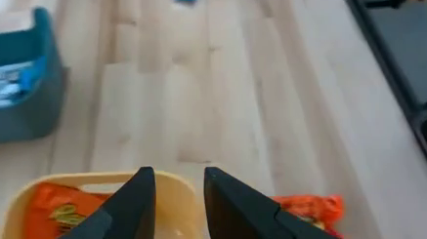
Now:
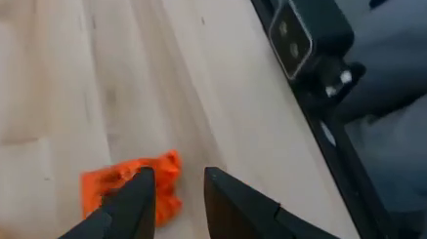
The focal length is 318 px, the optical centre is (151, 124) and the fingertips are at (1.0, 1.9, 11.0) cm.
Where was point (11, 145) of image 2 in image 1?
[187, 162]
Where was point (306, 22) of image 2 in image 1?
out of view
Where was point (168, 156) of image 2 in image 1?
[333, 199]
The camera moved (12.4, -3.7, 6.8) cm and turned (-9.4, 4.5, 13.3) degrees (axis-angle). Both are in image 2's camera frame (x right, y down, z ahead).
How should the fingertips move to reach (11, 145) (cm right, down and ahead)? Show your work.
Match in image 1: (187, 162)
Lens distortion: small
Corrected for the turn = (187, 162) rotated by (9.4, -4.5, -13.3) degrees = (164, 104)
Parallax in x = 164 − 11 = 153 px
Pixels from centre = 164 − 151 = 13 px
Depth = (focal length × move right − pixels from centre × move ahead) ÷ parallax = (318 × 12.4 − 13 × 6.8) ÷ 153 = (3943.2 − 88.4) ÷ 153 = 3854.8 ÷ 153 = 25.2 cm
Right of the camera = (x − centre x) × depth ÷ focal length = (11 − 151) × 25.2 ÷ 318 = -11.1 cm
Down from the camera = (y − centre y) × depth ÷ focal length = (145 − 124) × 25.2 ÷ 318 = 1.7 cm
Offset = (right, down, depth) − fingertips = (-11.1, 1.7, 25.2) − (1.0, 1.9, 11.0) = (-12.1, -0.2, 14.2) cm
Between the fingers? no
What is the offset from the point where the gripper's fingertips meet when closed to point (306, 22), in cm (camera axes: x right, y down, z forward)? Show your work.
Match in image 1: out of view, so can't triangulate
Estimated depth ≈ 18.6 cm
Right of the camera = (x − centre x) × depth ÷ focal length = (306 − 151) × 18.6 ÷ 318 = 9.1 cm
Down from the camera = (y − centre y) × depth ÷ focal length = (22 − 124) × 18.6 ÷ 318 = -6.0 cm
Offset = (right, down, depth) − fingertips = (9.1, -6.0, 18.6) − (1.0, 1.9, 11.0) = (8.1, -7.9, 7.6) cm
Between the fingers? no
